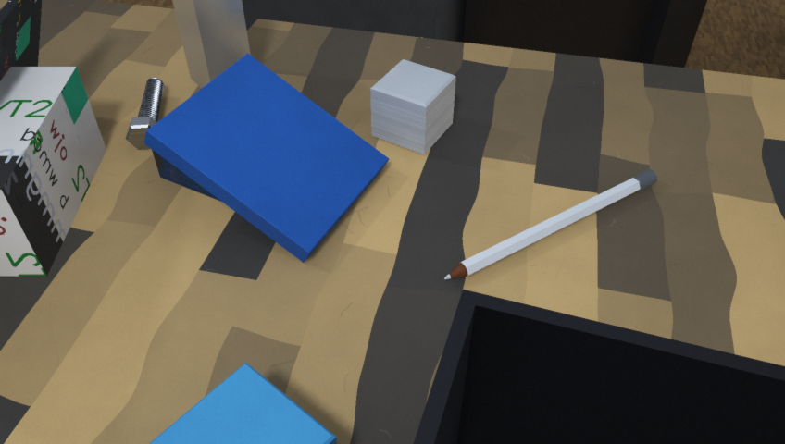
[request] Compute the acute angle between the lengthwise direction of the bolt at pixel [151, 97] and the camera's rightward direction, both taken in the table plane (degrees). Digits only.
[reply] 83
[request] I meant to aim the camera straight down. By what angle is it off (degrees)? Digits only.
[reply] 46
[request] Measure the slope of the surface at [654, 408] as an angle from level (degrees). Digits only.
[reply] 90
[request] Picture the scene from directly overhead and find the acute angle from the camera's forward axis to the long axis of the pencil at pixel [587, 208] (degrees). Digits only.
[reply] 58
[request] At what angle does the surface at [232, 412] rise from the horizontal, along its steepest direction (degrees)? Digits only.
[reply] 0
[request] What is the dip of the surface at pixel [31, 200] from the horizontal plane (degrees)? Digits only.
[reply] 90
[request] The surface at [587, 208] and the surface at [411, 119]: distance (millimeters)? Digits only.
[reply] 97
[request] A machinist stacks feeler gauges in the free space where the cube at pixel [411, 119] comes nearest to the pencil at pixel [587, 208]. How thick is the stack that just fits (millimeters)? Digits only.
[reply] 73
